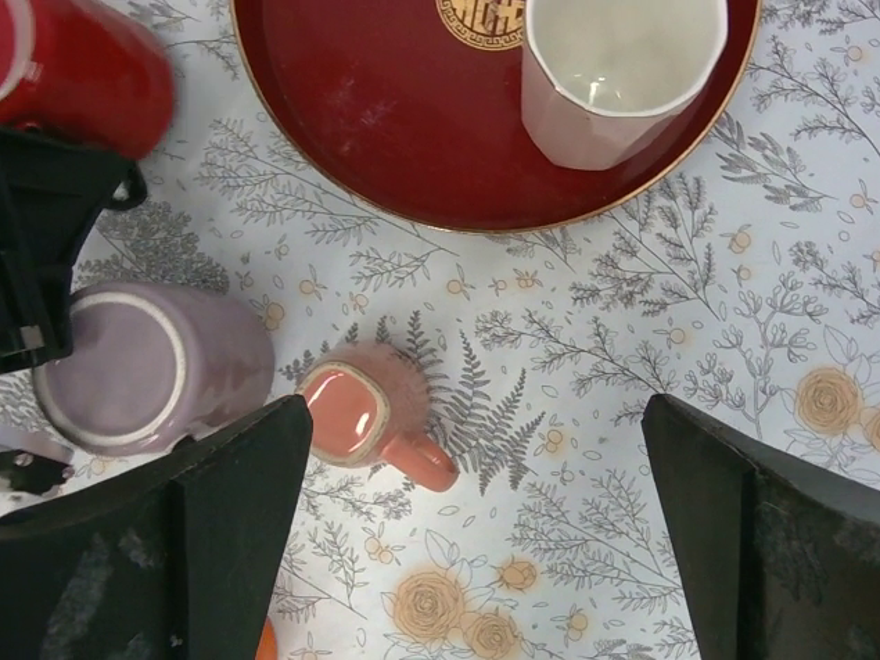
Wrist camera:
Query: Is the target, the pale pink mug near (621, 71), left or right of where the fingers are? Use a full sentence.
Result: To line up with the pale pink mug near (621, 71), the gripper must shift right.
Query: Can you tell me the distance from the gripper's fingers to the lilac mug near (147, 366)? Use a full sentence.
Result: Right now, the lilac mug near (147, 366) is 195 millimetres from the gripper tips.
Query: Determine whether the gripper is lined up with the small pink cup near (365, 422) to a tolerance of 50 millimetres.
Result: No
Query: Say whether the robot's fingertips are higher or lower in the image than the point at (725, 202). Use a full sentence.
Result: In the image, the robot's fingertips appear lower than the point at (725, 202).
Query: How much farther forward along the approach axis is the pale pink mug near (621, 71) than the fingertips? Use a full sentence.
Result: In the pointing direction, the distance still to close between the jaws and the pale pink mug near (621, 71) is 237 millimetres.
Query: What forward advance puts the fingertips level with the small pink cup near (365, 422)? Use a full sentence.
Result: The small pink cup near (365, 422) lies ahead of the gripper tips, along the gripper axis, by 60 millimetres.
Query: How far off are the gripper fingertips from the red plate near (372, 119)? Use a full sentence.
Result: The gap from the gripper tips to the red plate near (372, 119) is around 261 millimetres.
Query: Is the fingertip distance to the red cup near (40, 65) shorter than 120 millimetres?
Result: No
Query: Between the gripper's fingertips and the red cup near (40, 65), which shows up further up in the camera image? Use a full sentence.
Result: In the camera image, the red cup near (40, 65) appears further up.
